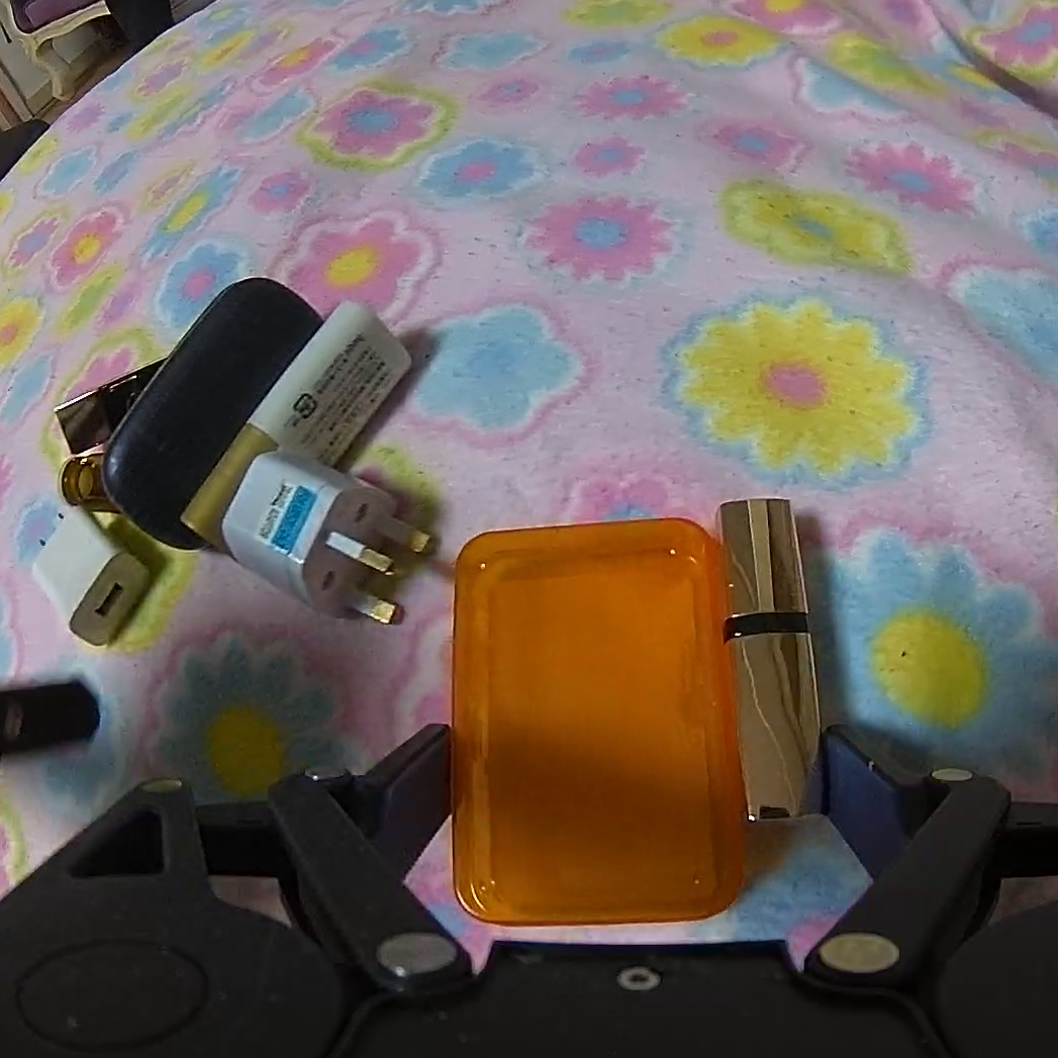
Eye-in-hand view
Query: Left or right: which direction should I push the white USB charger cube at 90,584 to close its gap with the photo's centre line?
[A] right
[B] left
Result: [A] right
Query: If the arm was aimed at the white travel plug adapter at 312,534 but stopped at the white USB charger cube at 90,584, on which side of its target did it miss, right or left?
[A] left
[B] right
Result: [A] left
Query: Which way must the camera pan, right or left, for the dark oval case at 206,412 to leave the frame without ever passing the middle?
[A] left
[B] right
Result: [B] right
Query: Which direction, left or right, would you tug the gold lipstick tube at 772,655 to get it farther from the middle of the image?
[A] left
[B] right
Result: [B] right
Query: A vertical line starts at the photo's centre and slides sideways. To cross the white travel plug adapter at 312,534 before reaching a side edge, which way should it slide, right or left?
[A] right
[B] left
Result: [B] left
